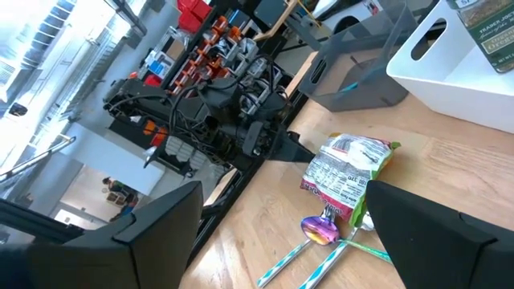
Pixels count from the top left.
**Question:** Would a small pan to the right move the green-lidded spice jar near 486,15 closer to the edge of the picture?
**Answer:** No

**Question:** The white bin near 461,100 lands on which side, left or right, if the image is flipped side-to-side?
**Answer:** Left

